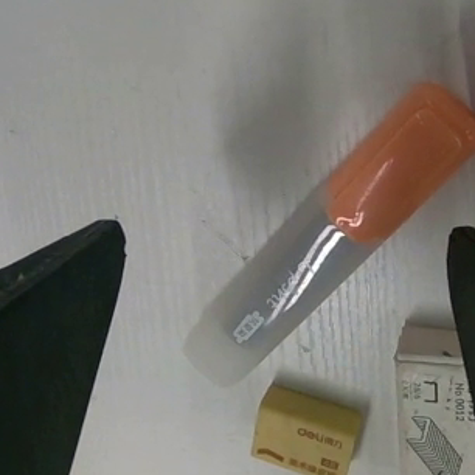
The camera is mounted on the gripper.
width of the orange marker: 24 millimetres
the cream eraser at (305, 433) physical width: 31 millimetres
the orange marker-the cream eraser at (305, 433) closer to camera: the orange marker
